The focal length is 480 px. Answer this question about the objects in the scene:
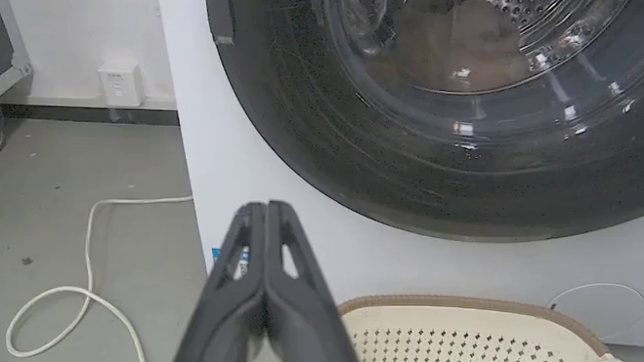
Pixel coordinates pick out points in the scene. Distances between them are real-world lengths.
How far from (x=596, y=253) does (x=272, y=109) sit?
40.3cm

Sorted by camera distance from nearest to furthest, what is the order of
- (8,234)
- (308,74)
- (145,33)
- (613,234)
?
(308,74) < (613,234) < (8,234) < (145,33)

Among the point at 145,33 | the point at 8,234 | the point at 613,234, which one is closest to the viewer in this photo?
the point at 613,234

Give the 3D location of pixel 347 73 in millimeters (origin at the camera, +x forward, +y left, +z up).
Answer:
(474, -25, 105)

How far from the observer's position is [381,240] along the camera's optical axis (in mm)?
590

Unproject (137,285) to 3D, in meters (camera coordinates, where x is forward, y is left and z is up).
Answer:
(0.770, 0.307, -0.176)

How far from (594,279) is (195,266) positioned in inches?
22.69

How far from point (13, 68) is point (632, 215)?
1.243 metres

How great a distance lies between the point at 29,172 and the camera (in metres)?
1.042

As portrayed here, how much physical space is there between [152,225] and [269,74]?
55.5 centimetres

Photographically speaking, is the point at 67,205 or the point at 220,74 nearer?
the point at 220,74

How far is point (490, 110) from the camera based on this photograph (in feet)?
1.642

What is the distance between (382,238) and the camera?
0.588 metres

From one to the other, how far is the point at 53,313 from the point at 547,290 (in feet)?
2.352

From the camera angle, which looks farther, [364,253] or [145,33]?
[145,33]

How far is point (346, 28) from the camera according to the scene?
46.1 cm

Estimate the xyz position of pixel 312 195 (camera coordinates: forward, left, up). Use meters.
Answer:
(0.559, 0.011, -0.018)

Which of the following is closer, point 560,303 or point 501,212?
point 501,212

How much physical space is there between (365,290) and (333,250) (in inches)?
3.21

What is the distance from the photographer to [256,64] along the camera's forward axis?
43.7 cm

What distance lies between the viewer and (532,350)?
0.574 meters

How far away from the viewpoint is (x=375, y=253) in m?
0.603

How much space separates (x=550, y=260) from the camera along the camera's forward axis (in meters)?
0.581
